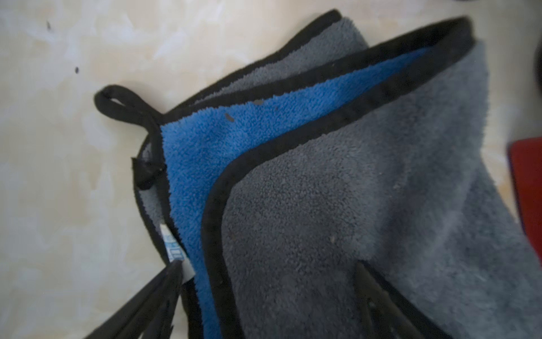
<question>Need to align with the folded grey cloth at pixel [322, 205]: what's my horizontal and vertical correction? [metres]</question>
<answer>right 0.027 m; up 0.028 m</answer>
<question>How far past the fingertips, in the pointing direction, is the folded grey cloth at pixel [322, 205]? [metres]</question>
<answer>around 0.015 m</answer>
